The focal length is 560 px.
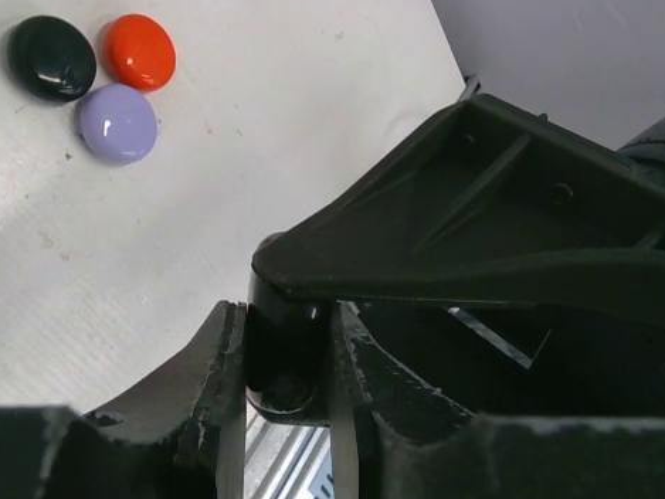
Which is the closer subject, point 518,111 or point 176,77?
point 518,111

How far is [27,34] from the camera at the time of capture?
28.9 centimetres

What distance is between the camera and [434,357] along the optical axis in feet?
0.606

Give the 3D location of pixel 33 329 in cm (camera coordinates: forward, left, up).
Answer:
(29.9, 16.8, -4.5)

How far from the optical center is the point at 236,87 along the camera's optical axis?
427 mm

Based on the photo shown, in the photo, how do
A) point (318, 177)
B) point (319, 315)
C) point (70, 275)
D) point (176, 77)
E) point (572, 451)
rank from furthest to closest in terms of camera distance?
point (318, 177) > point (176, 77) > point (70, 275) > point (319, 315) > point (572, 451)

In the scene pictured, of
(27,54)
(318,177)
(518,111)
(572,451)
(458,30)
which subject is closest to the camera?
(572,451)

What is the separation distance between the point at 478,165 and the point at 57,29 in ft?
0.859

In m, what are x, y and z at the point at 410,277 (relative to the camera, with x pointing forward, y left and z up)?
(0.129, -0.018, -0.006)

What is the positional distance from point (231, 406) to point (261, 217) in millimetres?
357

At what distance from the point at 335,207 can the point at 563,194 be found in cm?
5.9

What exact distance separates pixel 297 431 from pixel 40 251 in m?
0.256

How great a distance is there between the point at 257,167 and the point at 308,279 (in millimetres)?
325

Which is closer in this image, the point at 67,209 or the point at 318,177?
the point at 67,209

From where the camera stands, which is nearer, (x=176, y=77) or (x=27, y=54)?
(x=27, y=54)

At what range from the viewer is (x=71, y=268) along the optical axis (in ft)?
1.044

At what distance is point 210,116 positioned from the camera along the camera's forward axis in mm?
405

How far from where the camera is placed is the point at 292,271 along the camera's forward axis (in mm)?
129

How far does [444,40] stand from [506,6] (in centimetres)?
8.4

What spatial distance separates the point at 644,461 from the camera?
0.033m

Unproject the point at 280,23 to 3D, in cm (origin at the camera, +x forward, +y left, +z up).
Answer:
(46.9, 4.5, 19.3)

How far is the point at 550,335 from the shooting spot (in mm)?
176

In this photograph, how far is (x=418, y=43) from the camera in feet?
2.123
